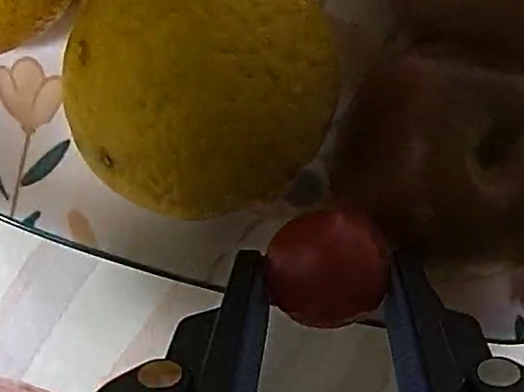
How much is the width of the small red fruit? 0.026 m
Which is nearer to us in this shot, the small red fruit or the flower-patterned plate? the small red fruit
